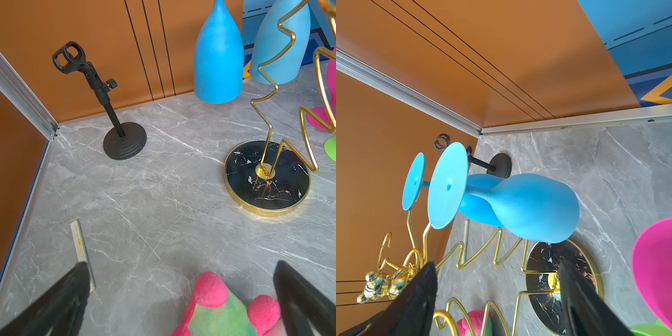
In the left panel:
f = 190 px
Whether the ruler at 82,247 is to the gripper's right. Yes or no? no
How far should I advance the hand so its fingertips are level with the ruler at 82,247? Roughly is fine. 19cm
